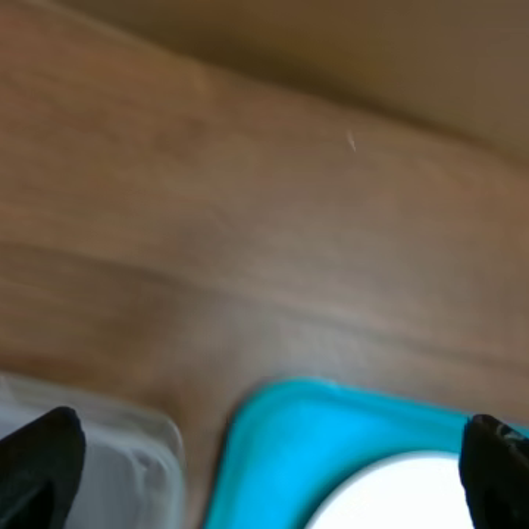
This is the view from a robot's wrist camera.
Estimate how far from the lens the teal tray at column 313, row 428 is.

31.4cm.

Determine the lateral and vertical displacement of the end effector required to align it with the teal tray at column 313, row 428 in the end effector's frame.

Right 2.6cm, then down 16.3cm.

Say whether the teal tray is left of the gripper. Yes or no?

No.

